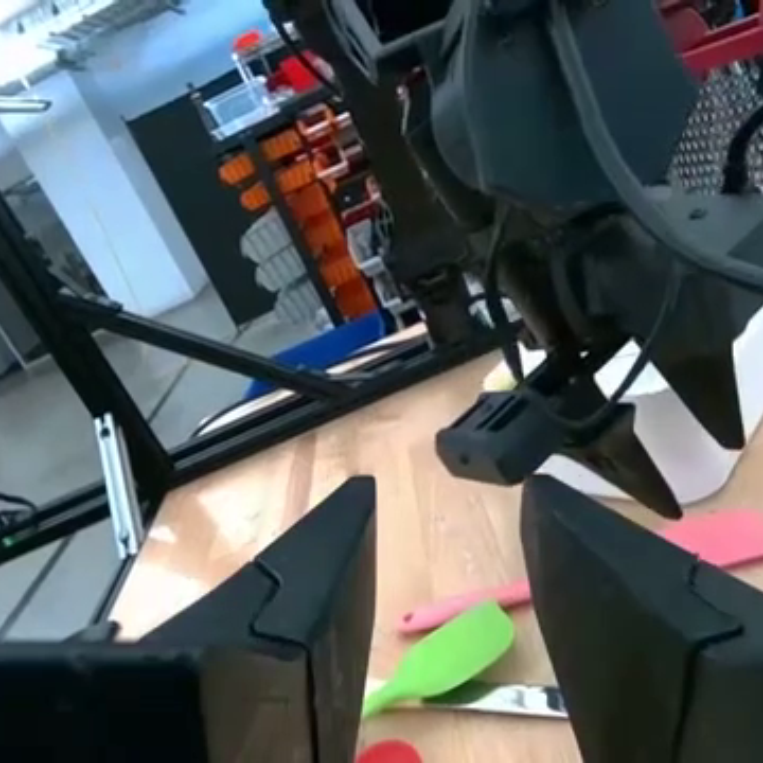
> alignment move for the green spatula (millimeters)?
30 millimetres right and 198 millimetres down
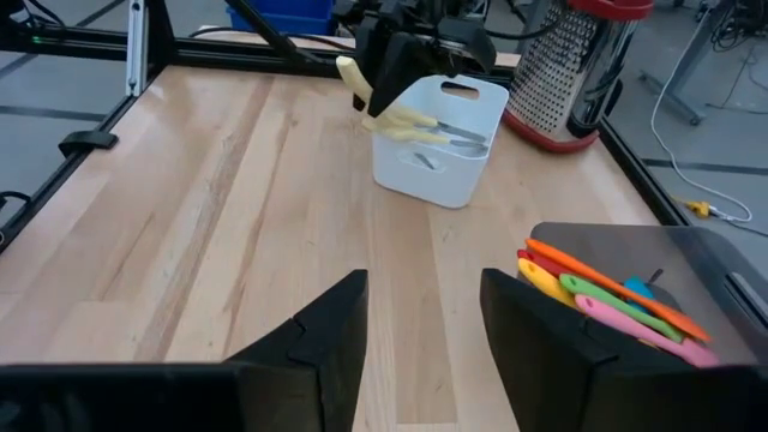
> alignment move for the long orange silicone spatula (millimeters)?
240 millimetres right and 144 millimetres down
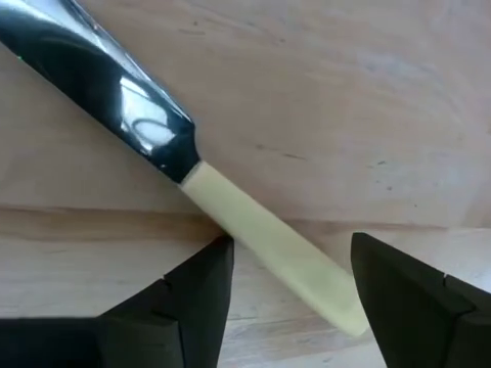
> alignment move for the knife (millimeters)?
46 millimetres left and 61 millimetres up
